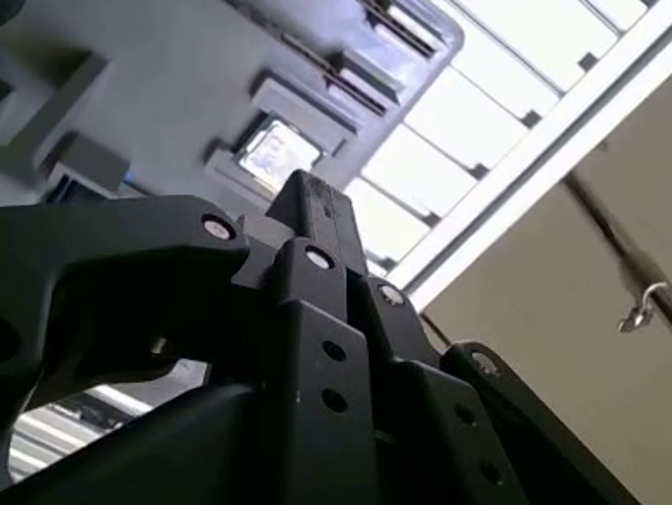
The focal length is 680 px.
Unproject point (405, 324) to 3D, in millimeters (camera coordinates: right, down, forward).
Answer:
(12, 12, 118)

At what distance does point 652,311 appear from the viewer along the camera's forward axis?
1.820 ft

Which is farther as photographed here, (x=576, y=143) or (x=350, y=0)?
(x=576, y=143)

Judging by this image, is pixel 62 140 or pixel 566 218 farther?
pixel 566 218

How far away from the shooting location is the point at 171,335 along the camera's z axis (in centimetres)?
10.9

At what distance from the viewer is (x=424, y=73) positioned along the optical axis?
351 millimetres

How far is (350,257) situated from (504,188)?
0.285 m

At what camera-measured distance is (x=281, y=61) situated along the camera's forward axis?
1.122 feet

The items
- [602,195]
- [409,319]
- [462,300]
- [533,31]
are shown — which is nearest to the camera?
[409,319]

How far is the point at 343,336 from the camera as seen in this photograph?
0.320 ft

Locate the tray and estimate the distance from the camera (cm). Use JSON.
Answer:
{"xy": [254, 14], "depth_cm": 32.8}

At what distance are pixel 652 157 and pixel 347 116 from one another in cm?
113.8

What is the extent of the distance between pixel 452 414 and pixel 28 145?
0.209 meters

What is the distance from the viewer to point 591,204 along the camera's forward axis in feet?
2.157

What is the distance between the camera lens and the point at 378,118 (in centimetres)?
36.1

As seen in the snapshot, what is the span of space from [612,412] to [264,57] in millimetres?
1567

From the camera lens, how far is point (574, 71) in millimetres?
363

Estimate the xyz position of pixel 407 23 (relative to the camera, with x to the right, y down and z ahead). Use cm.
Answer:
(3.5, -11.2, 33.4)
